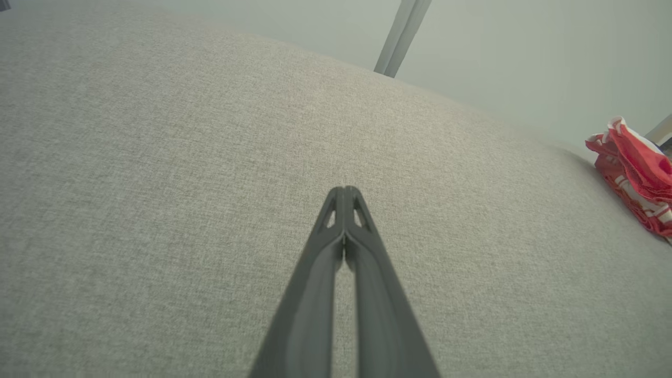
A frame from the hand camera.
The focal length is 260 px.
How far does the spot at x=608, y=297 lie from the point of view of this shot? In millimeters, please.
211 millimeters.
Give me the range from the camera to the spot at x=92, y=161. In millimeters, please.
144 millimeters.
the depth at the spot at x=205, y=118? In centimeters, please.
19.5 centimeters.
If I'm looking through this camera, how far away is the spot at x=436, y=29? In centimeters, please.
63.1 centimeters.
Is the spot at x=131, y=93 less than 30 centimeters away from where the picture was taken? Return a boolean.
True
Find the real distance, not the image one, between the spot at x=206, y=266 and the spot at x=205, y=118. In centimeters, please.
11.7 centimeters.
